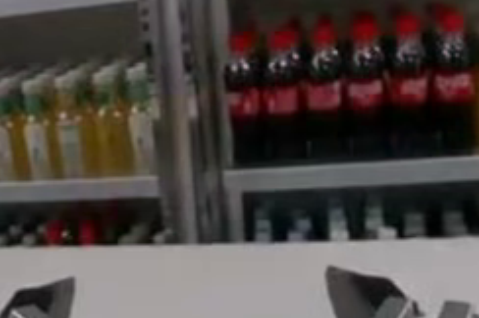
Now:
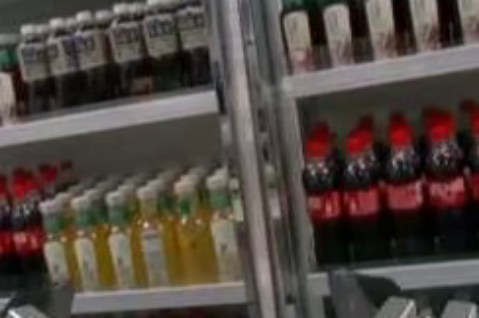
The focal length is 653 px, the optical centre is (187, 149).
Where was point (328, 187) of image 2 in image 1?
[247, 84]
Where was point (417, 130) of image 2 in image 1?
[342, 29]
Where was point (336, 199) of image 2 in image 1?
[256, 96]
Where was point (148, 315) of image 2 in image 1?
[65, 207]
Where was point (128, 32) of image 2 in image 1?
out of view
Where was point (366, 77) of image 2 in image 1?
out of view
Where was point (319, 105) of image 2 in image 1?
out of view
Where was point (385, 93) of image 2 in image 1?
out of view
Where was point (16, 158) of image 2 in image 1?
out of view
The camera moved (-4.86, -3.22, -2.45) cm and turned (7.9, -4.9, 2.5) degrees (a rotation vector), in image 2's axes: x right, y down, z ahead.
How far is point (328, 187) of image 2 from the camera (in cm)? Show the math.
In image 1: (247, 84)
Lens distortion: small
Without the rotation = (247, 84) rotated by (-7.9, 4.9, -2.5) degrees = (303, 170)
Disparity in x = 303 - 328 = -25 px
Pixels from centre = 303 - 187 = 116 px
Depth = (focal length * move right - pixels from centre * move ahead) / disparity = (653 * (-4.86) - 116 * (-2.45)) / (-25) = (-3173.58 - (-284.2)) / (-25) = -2889.38 / (-25) = 115.6 cm
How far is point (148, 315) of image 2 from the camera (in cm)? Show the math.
In image 1: (65, 207)
Lens distortion: small
Without the rotation = (65, 207) rotated by (-7.9, 4.9, -2.5) degrees = (125, 302)
Disparity in x = 125 - 148 = -23 px
Pixels from centre = 125 - 187 = -62 px
Depth = (focal length * move right - pixels from centre * move ahead) / disparity = (653 * (-4.86) - (-62) * (-2.45)) / (-23) = (-3173.58 - 151.9) / (-23) = -3325.48 / (-23) = 144.6 cm
